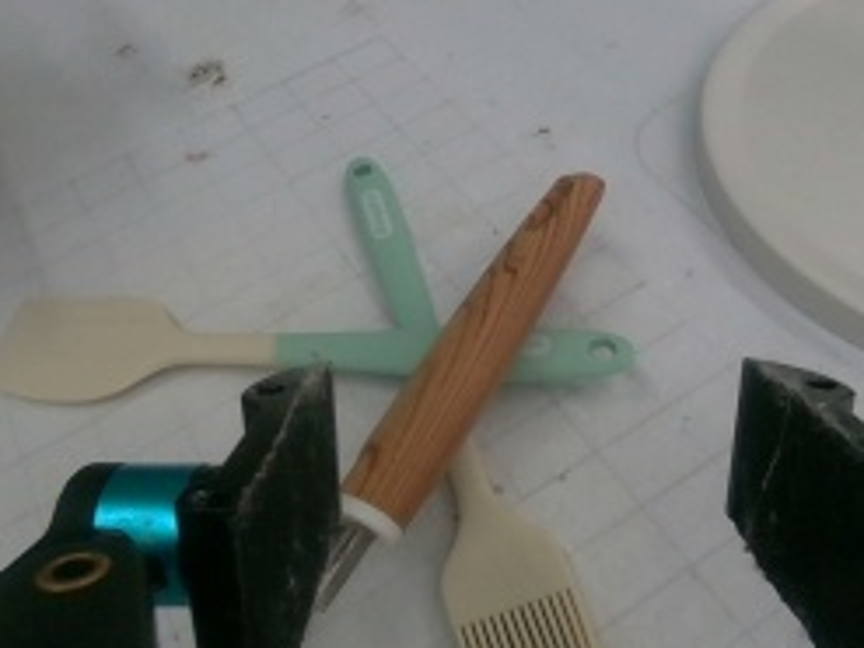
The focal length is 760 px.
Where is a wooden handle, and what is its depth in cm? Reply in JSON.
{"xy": [418, 432], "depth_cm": 17.8}
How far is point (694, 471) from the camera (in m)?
0.201
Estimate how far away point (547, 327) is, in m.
0.233
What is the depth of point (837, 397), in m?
0.089
